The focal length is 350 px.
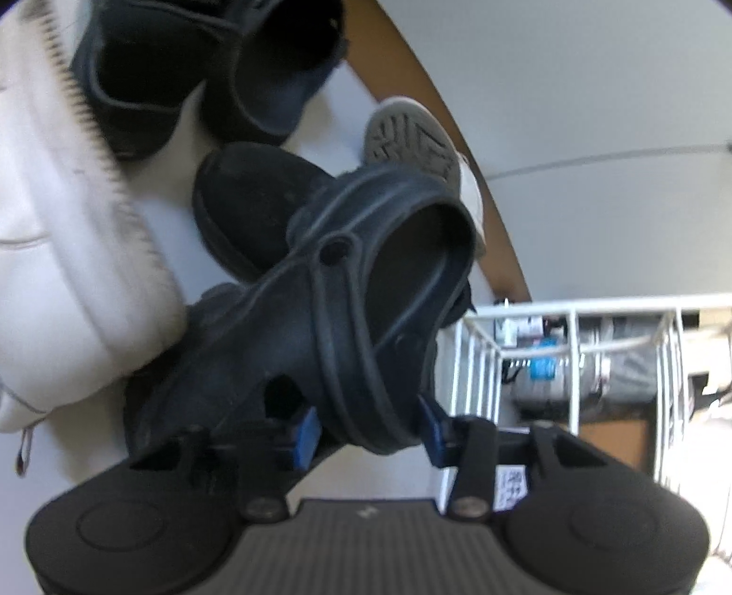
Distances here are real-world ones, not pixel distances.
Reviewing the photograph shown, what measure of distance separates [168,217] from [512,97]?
17.53 inches

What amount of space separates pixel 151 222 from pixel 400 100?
0.29 meters

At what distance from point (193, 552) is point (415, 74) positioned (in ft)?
1.71

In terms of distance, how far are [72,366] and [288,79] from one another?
0.968 feet

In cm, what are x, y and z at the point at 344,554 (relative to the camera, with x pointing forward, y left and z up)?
(4.4, 0.4, -4.0)

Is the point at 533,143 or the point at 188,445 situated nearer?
the point at 188,445

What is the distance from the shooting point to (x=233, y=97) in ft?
0.73

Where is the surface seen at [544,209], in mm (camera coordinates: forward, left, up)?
(557, -317, 162)

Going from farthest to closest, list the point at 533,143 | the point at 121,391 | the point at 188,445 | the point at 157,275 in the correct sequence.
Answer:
the point at 533,143
the point at 121,391
the point at 157,275
the point at 188,445

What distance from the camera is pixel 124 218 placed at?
11.3 cm

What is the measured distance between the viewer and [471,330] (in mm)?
560

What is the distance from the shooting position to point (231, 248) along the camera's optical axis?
23.5 centimetres

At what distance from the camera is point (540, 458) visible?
0.224 ft

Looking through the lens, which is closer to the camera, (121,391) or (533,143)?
(121,391)

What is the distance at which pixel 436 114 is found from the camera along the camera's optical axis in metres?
0.47

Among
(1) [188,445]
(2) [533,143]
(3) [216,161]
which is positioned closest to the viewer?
(1) [188,445]

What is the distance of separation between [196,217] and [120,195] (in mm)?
119

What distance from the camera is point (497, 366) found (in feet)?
2.26

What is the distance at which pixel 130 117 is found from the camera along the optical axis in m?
0.15

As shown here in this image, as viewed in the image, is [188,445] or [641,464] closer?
[188,445]

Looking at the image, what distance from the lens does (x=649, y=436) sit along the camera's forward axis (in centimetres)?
63.3

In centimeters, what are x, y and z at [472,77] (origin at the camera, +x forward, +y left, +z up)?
(39.4, -14.1, 30.0)

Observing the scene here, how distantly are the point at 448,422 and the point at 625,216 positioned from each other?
620mm
